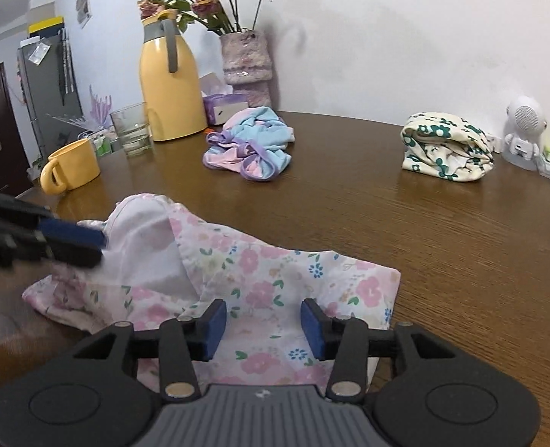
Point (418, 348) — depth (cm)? Roughly 7.6 cm from the viewpoint.
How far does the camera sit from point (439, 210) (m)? It's about 0.266 m away.
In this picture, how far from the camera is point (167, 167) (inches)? Its depth is about 17.9 in.
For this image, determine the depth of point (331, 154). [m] I'd estimate 0.422 m.
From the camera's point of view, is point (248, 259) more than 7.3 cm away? yes
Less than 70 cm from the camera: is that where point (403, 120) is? yes
